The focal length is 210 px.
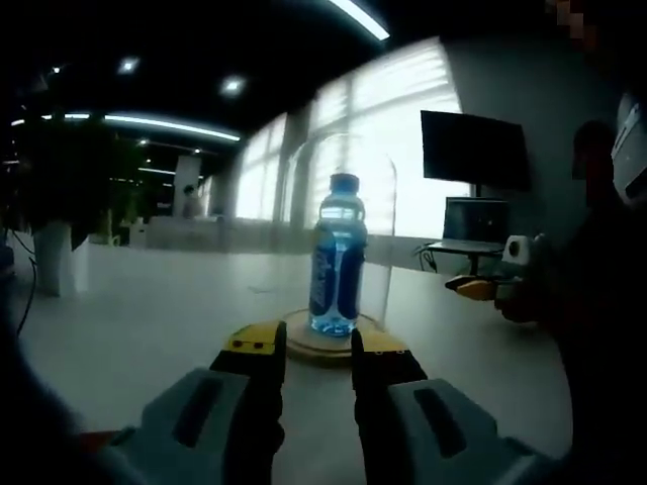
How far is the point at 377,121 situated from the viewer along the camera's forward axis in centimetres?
171.2

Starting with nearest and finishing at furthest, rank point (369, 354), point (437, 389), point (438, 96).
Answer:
1. point (437, 389)
2. point (369, 354)
3. point (438, 96)

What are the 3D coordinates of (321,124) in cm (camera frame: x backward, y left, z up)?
(-228.5, 8.2, 129.9)

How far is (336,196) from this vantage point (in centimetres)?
26.8

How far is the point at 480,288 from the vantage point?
0.225 metres

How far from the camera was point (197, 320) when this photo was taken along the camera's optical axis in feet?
0.869

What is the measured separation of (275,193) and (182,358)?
2.865m

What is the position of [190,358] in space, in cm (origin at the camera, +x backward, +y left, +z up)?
(-17.3, 15.6, -13.9)

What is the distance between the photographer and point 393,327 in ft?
1.059

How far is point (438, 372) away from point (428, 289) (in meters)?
0.441

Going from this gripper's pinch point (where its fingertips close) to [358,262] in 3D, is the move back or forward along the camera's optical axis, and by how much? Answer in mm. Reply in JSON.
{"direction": "forward", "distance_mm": 138}

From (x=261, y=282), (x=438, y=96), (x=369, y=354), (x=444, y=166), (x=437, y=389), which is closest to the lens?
(x=437, y=389)

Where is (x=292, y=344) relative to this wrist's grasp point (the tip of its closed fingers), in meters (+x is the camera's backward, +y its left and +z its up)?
(-0.110, 0.042, -0.083)

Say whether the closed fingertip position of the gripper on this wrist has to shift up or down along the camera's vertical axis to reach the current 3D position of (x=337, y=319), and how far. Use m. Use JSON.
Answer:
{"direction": "down", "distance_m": 0.059}

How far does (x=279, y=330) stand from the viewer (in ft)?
0.339

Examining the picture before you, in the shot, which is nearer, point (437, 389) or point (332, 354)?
point (437, 389)

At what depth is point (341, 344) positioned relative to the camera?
0.795 feet

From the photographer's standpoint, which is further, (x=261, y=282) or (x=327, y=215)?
(x=261, y=282)

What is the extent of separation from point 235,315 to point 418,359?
288 mm

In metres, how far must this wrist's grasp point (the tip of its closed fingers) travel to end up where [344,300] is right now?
0.141

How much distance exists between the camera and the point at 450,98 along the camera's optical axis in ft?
3.905

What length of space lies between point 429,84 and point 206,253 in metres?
2.021

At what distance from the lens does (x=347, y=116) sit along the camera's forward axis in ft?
6.550

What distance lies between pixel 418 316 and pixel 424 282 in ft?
1.172

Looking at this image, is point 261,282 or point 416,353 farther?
point 261,282

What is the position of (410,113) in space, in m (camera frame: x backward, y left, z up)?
(-1.459, -0.674, 0.997)

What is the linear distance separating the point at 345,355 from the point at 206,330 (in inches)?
7.61
